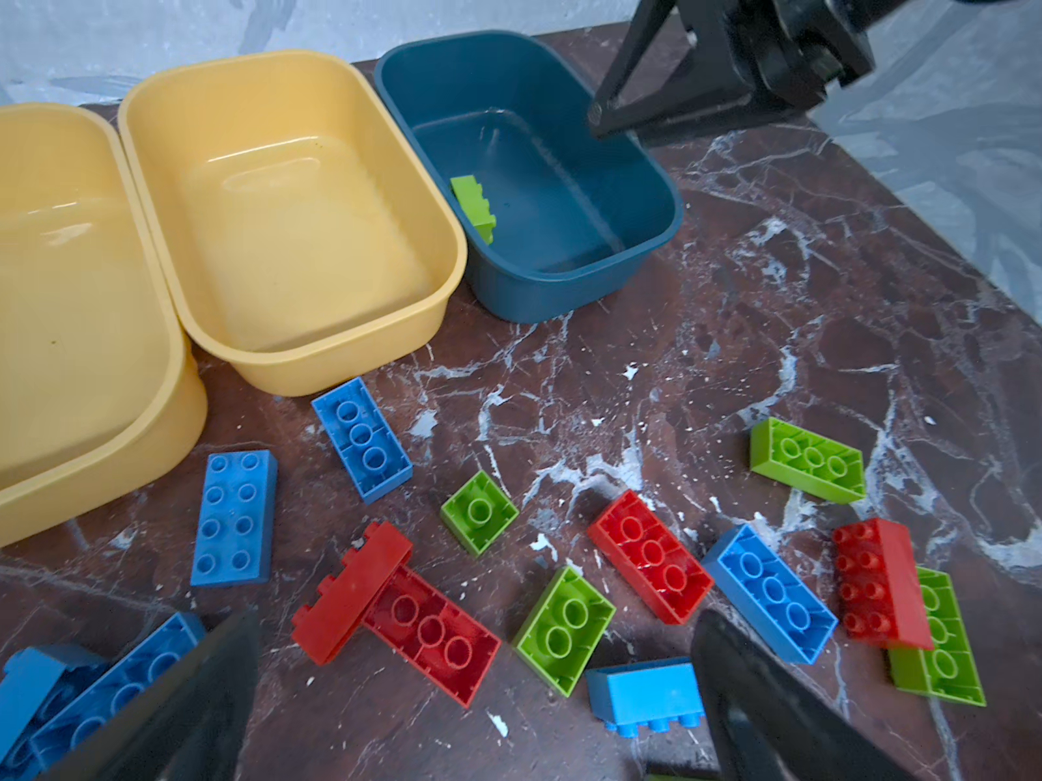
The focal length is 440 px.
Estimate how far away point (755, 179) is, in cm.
44.8
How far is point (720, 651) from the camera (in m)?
0.083
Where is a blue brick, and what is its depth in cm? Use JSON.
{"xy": [787, 614], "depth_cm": 24.2}
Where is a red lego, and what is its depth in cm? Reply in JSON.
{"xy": [630, 535], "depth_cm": 25.6}
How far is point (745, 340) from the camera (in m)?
0.354
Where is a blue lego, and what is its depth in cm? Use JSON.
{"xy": [239, 483], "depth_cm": 23.9}
